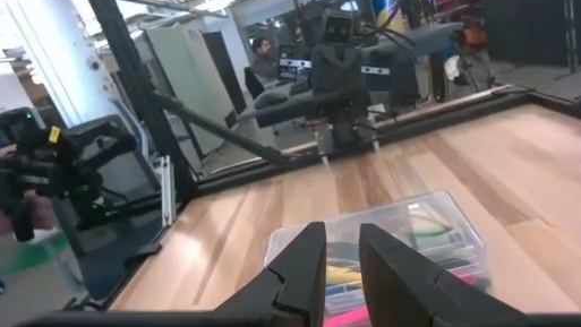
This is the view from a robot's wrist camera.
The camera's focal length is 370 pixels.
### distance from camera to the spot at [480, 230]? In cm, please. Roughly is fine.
The depth is 39 cm.

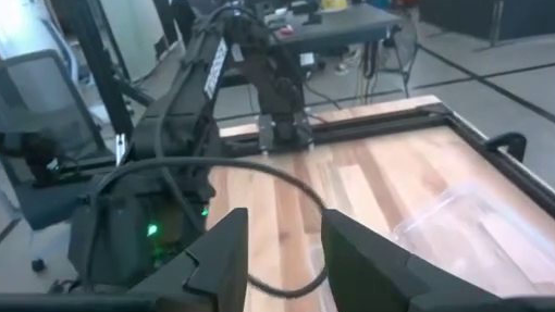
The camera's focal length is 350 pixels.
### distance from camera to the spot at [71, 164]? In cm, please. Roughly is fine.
The depth is 87 cm.

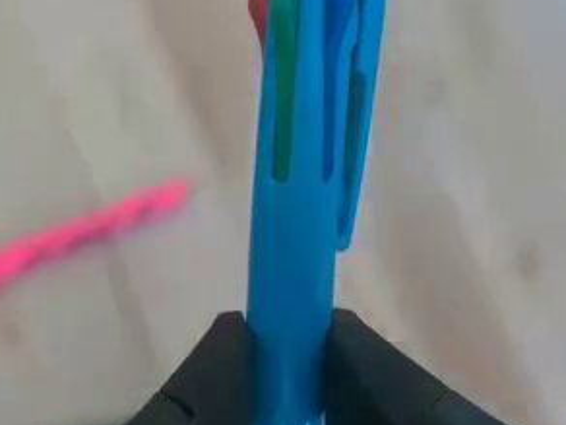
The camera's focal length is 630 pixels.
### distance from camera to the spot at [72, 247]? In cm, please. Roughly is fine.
The depth is 22 cm.

